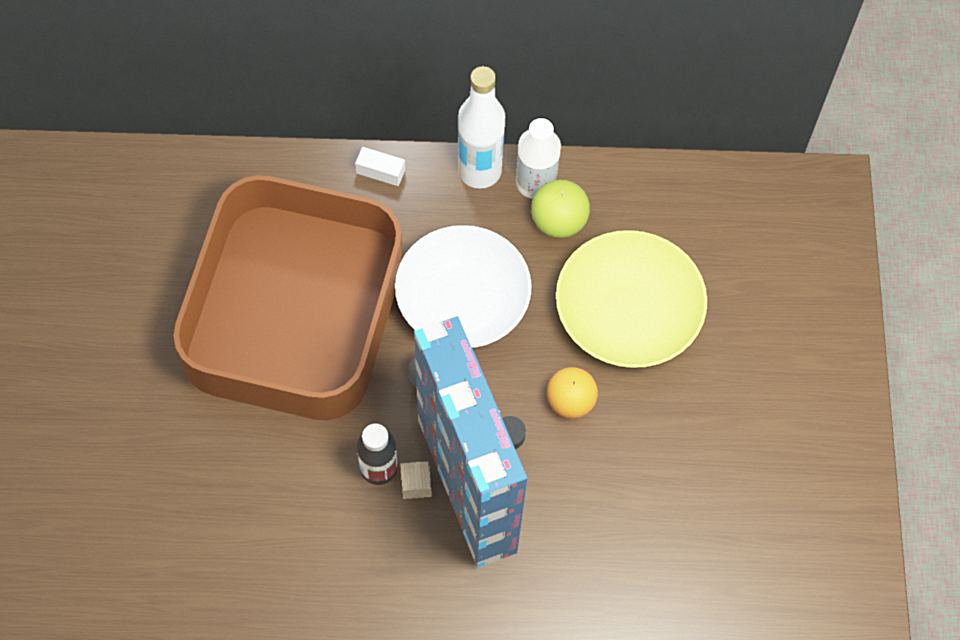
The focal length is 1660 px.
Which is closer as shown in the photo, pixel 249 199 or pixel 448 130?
pixel 249 199

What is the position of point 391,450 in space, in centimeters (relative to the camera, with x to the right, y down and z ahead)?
(-10.8, 15.9, 201.3)

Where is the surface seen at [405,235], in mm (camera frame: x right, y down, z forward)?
(-100, -114, 2231)

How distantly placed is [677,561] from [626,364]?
0.836 ft

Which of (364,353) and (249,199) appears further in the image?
(249,199)

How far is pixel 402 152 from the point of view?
7.495 ft

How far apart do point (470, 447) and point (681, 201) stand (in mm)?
615

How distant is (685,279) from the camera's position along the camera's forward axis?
217.7 centimetres

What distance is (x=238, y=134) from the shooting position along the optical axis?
9.138 ft

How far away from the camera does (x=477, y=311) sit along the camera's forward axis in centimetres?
218.2

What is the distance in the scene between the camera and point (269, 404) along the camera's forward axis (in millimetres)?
2108

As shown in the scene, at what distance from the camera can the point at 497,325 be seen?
2.16 metres

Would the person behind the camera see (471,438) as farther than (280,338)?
No

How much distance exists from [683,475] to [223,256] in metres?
0.67

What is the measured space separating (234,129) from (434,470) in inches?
36.13

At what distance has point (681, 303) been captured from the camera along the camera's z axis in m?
2.18

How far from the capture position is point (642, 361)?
2131 mm
